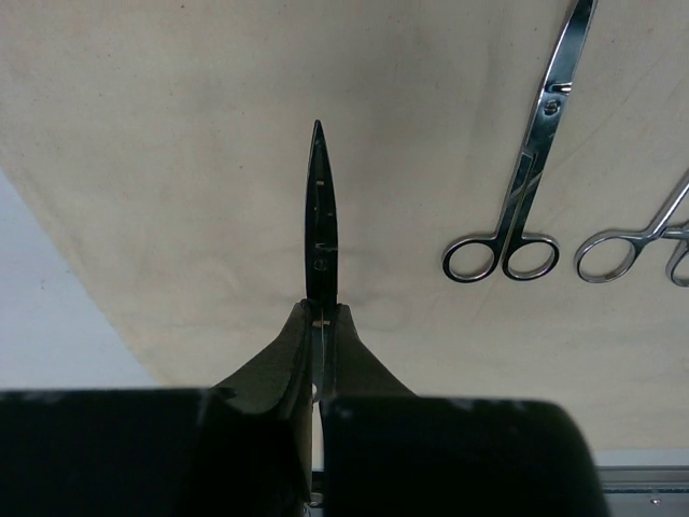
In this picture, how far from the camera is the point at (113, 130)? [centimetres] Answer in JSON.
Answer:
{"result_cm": 15.9}
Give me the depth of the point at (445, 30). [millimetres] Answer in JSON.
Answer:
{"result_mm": 135}
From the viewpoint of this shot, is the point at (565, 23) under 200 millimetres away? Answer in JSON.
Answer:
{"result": true}
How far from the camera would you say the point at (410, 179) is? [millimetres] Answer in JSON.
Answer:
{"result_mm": 173}
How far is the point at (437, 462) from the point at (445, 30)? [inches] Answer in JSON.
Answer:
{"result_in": 5.5}
